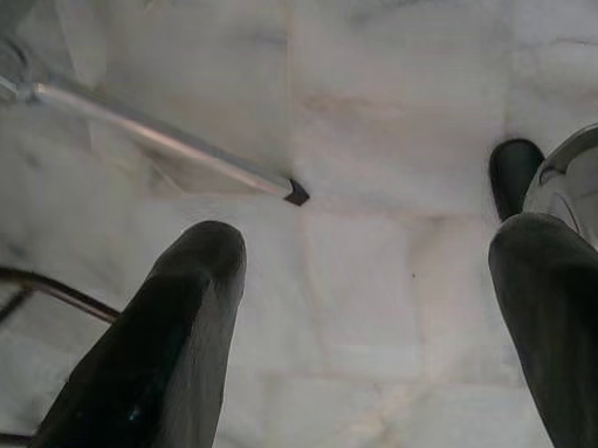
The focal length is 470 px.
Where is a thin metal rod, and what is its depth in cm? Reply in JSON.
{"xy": [64, 94], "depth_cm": 42.4}
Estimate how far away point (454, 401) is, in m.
0.68
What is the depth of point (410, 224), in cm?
62.5
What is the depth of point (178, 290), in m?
0.07
